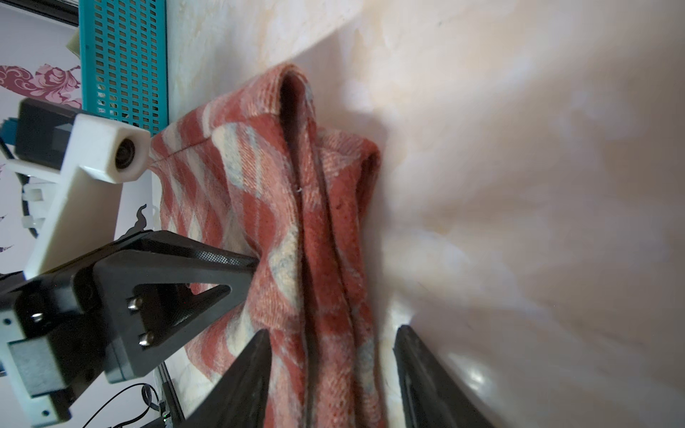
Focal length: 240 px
Question: Where do I need to move, side to side and up and down, to be pointing at the cloth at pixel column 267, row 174?
Answer: left: 34 millimeters / up: 50 millimeters

